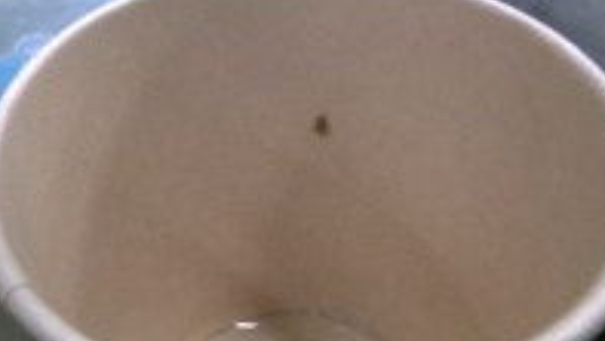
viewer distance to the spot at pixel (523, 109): 91 millimeters
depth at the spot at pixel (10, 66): 181 millimeters
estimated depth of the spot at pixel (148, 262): 119 millimeters
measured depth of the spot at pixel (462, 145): 101 millimeters
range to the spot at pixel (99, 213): 97 millimeters
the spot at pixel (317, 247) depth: 141 millimeters
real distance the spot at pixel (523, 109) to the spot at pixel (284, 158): 47 millimeters
